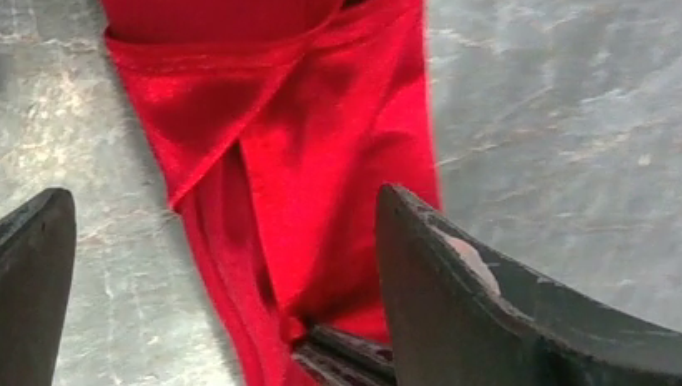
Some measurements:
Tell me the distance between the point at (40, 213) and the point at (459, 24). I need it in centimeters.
15 cm

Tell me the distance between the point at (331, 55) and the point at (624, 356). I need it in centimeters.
11 cm

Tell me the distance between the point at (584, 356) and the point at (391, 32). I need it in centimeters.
12 cm

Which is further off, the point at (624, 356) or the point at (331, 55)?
the point at (331, 55)

